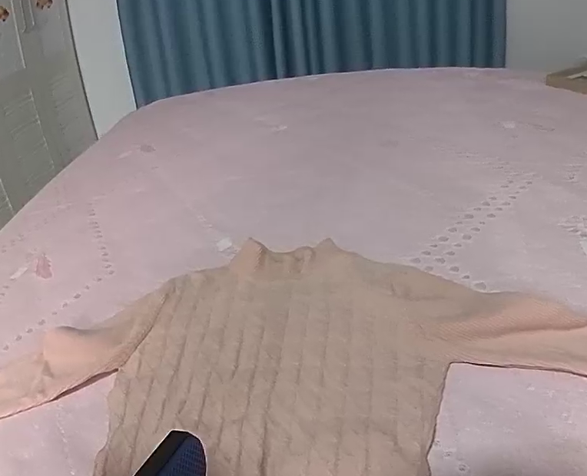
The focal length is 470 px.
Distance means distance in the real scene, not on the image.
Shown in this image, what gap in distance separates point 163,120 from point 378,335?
1227 millimetres

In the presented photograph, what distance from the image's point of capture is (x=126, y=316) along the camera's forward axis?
0.624 meters

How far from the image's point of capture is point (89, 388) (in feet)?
1.695

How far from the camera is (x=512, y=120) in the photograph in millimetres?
1038

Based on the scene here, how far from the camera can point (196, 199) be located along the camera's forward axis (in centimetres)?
89.9

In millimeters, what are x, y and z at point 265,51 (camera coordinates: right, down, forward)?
(-172, -911, 2212)

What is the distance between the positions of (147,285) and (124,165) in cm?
62.2

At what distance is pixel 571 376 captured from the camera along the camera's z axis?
398mm

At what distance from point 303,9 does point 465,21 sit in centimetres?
75.0

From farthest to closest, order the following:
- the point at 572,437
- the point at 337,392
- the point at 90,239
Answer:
the point at 90,239, the point at 337,392, the point at 572,437

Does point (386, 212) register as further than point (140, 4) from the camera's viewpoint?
No

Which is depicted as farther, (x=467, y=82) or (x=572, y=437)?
(x=467, y=82)

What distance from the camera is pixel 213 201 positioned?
874 millimetres

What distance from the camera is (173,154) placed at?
3.810 ft

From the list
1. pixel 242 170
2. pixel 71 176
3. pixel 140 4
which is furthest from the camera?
pixel 140 4

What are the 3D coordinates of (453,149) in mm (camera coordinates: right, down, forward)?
(315, -185, 912)

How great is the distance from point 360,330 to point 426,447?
16.7 cm

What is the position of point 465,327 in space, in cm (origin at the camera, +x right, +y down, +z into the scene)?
(18.4, 9.5, 48.0)

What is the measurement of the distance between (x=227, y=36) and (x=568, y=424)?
2.270 meters

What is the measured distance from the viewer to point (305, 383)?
457 millimetres

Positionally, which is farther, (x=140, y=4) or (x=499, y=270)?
(x=140, y=4)

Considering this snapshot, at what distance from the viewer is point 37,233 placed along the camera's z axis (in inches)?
38.09

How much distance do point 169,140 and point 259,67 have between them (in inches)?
44.44
